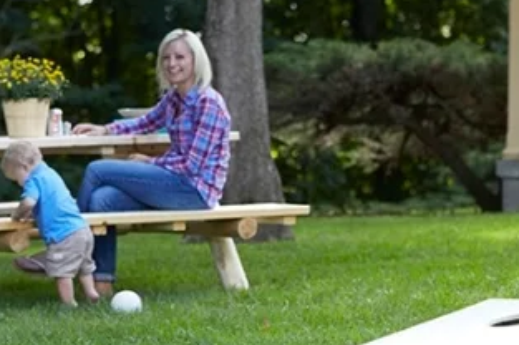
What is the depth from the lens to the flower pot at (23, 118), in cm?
970.3
